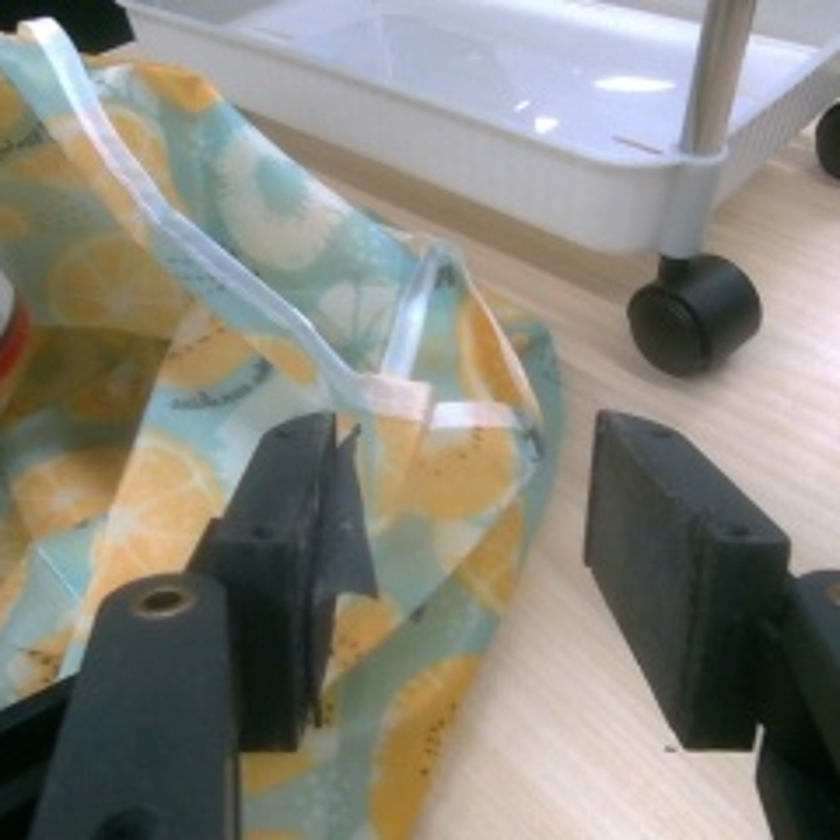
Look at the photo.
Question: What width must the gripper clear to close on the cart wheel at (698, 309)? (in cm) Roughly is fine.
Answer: 4 cm.

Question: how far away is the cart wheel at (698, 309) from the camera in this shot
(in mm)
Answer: 241 mm.

